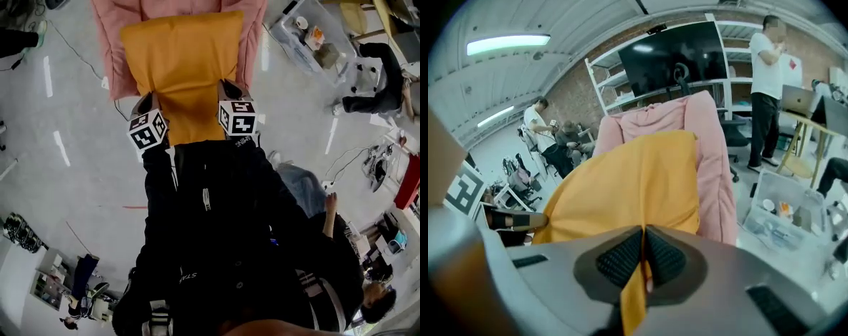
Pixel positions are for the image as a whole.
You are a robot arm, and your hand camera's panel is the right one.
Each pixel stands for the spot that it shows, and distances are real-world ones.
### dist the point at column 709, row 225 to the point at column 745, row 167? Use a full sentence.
The distance separating the point at column 709, row 225 and the point at column 745, row 167 is roughly 133.1 cm.

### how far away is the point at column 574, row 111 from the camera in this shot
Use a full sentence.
In this image, the depth of the point at column 574, row 111 is roughly 263.2 cm.

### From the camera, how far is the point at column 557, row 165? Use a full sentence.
The point at column 557, row 165 appears at a camera distance of 133.2 cm.

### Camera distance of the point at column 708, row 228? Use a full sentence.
The point at column 708, row 228 lies at roughly 20.2 cm from the camera.

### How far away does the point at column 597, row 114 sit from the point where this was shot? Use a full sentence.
Measured from the camera, the point at column 597, row 114 is 252.8 cm away.

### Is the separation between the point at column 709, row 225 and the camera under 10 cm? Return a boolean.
False

